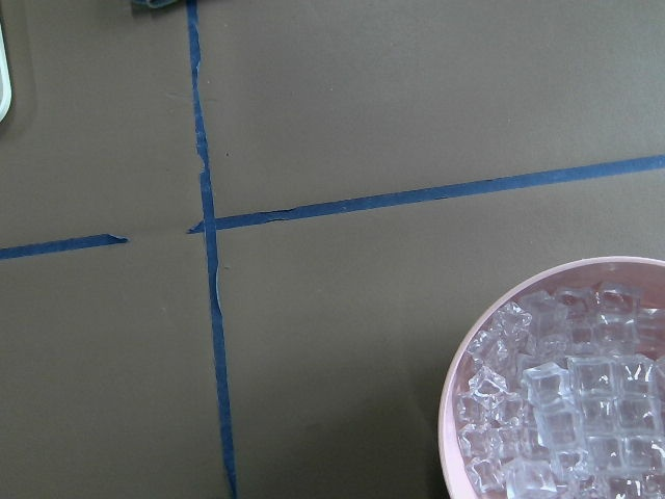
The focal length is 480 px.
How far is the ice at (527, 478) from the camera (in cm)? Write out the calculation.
Actual span ~ 2.9 cm
Endpoints: (506, 478), (553, 478)
Span in pixels = 553 - 506 = 47 px
Distance = focal length * actual span / span in pixels = 480 * 2.9 / 47 = 29.6 cm
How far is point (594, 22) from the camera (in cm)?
37.9
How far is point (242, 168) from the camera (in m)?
0.41
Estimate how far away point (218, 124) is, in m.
0.41
